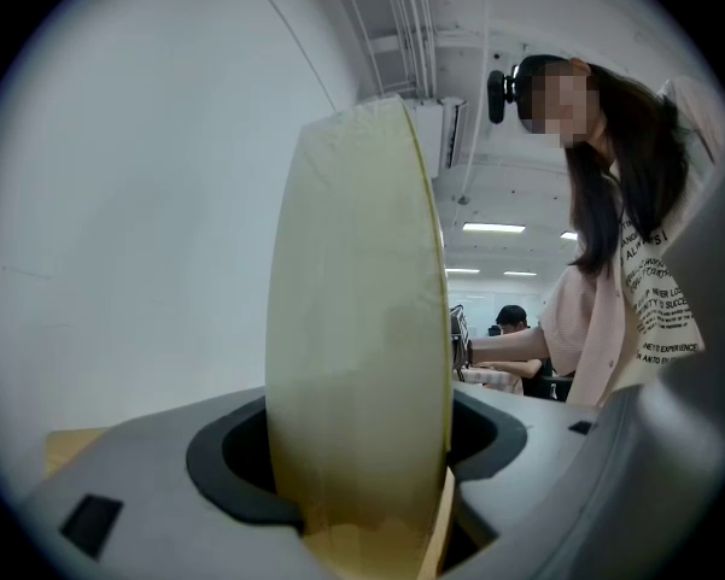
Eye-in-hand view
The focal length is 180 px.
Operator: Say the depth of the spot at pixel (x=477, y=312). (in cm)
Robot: 512.9 centimeters
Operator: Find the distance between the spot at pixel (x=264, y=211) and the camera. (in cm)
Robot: 51.5 centimeters
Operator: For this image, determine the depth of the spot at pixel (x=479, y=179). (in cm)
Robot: 260.4 centimeters
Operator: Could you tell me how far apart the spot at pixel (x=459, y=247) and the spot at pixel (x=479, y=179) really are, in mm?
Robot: 2597 millimeters
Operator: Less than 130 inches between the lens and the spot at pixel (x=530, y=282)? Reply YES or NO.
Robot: NO
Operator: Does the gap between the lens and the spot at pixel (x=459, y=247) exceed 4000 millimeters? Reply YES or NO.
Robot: YES
